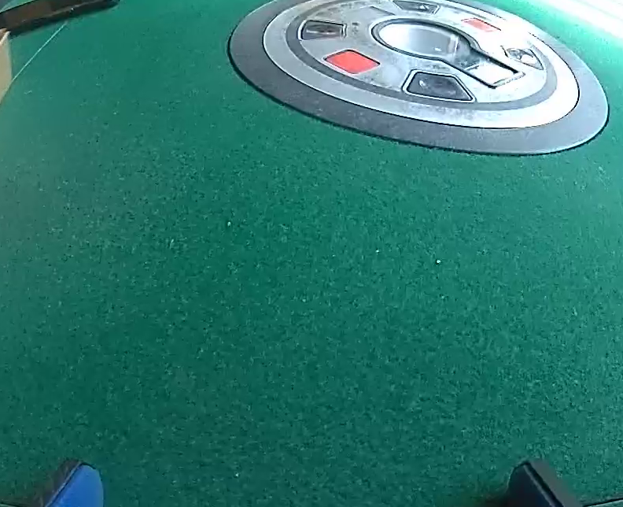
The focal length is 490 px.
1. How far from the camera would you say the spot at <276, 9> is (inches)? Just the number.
12.0
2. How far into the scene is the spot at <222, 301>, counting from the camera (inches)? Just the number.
5.7
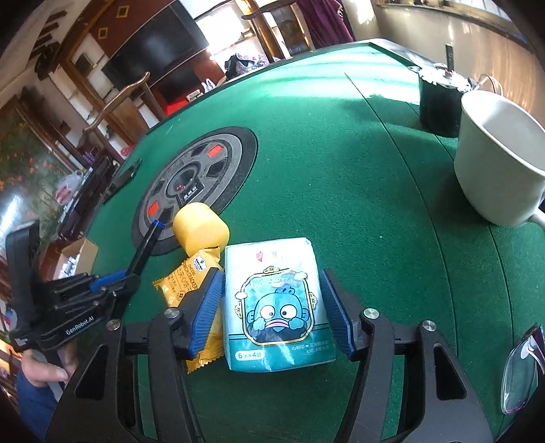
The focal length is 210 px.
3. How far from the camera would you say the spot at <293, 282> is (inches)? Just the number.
4.4
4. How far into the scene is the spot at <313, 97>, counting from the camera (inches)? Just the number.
10.4
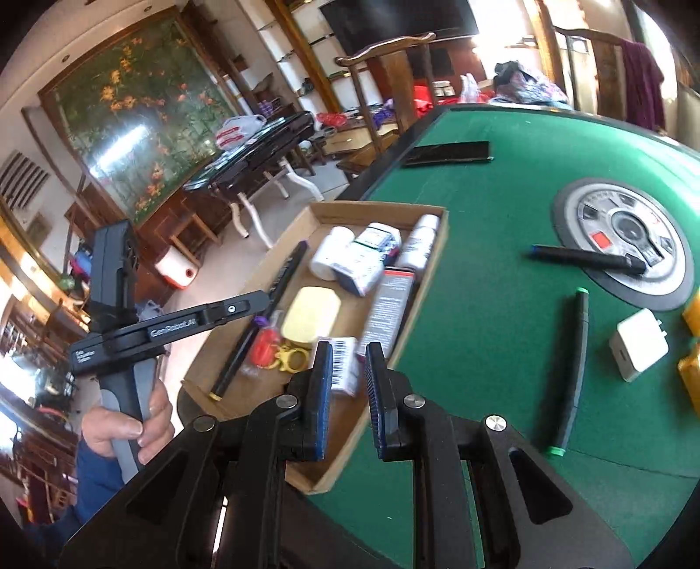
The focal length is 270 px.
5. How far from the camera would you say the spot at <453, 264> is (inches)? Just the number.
10.7
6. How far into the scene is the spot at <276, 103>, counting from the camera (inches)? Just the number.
108.5
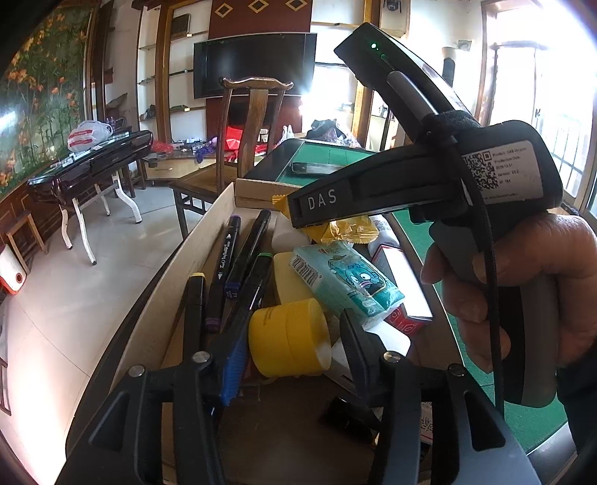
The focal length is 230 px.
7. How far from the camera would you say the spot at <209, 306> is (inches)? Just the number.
6.0
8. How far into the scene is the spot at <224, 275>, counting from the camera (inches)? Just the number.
7.0
